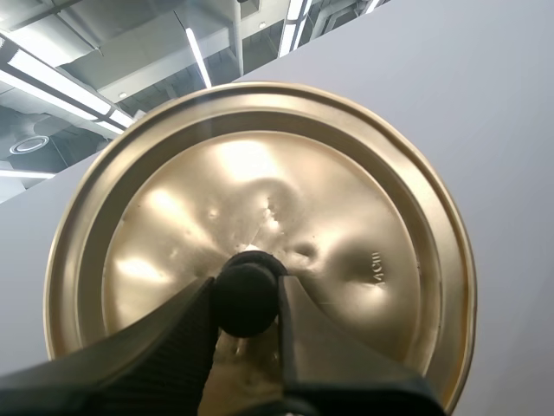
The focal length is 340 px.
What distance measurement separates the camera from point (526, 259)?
40.0 centimetres

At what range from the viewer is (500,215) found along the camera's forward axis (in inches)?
15.96

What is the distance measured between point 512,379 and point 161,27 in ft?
5.746

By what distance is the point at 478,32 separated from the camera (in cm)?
40.5

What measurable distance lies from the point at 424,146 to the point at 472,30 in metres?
0.153

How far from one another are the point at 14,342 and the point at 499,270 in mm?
559

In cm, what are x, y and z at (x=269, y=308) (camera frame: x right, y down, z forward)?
(-0.4, 3.7, 11.9)

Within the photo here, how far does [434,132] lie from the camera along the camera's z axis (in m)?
0.404

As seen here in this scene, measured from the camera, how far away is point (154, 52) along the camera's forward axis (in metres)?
1.619

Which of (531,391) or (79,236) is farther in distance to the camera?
(531,391)

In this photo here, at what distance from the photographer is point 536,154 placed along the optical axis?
41.2 centimetres

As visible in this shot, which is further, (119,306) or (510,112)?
(510,112)

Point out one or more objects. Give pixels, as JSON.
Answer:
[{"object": "golden lid", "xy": [260, 233]}]

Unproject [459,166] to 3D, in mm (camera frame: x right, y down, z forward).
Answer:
(217, -44, 408)

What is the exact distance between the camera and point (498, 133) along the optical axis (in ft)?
1.336

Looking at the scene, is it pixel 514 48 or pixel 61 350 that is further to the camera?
pixel 514 48

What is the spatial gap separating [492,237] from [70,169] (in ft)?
1.621

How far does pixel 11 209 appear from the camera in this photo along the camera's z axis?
0.364 meters
